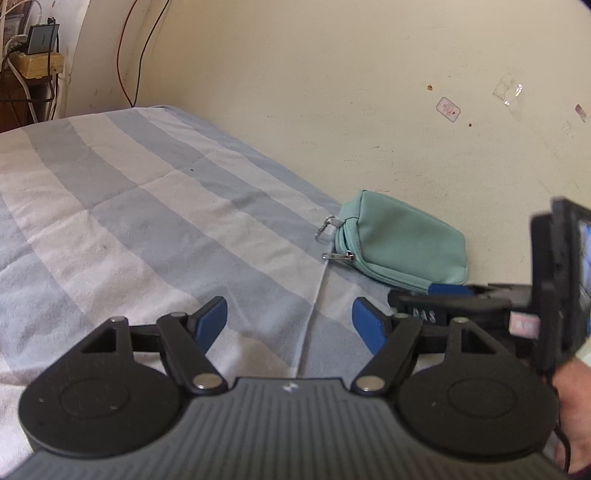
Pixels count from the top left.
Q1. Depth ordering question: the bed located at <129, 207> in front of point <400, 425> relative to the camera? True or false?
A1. false

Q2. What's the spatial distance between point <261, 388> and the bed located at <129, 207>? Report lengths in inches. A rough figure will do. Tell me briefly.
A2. Approximately 8 inches.

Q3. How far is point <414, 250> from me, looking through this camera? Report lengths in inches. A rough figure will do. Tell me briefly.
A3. Its depth is about 13 inches.

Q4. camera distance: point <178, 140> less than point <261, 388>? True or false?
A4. false

